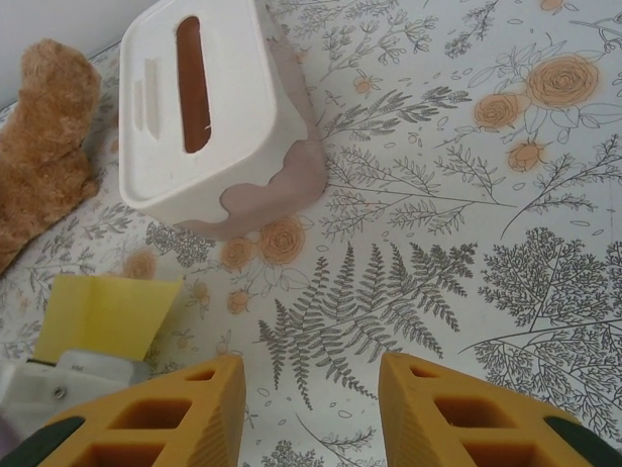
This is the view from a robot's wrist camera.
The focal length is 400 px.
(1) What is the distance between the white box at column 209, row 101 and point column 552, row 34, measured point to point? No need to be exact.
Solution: 235 mm or so.
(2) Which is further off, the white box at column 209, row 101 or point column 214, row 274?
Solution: That would be point column 214, row 274.
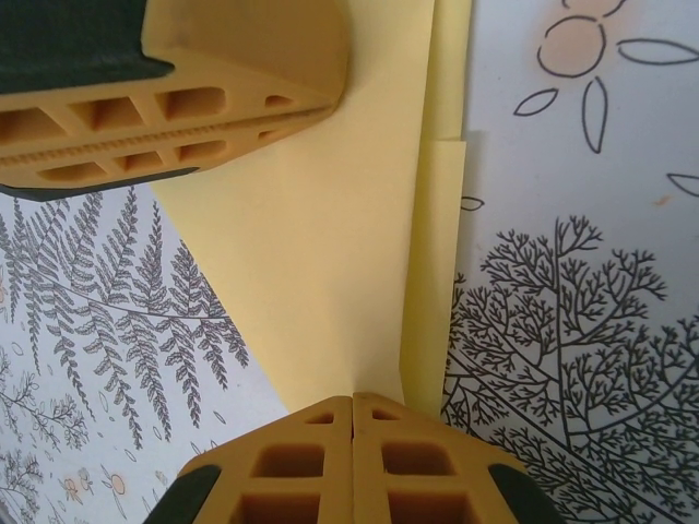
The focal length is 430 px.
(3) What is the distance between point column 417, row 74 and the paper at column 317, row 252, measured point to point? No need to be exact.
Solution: 42 mm or so.
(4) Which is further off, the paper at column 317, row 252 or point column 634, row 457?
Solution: That would be the paper at column 317, row 252.
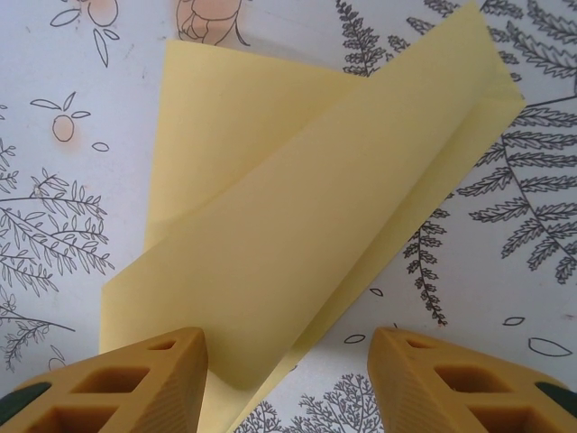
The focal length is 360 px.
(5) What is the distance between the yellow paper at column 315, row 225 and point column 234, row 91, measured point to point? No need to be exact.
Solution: 38 mm or so.
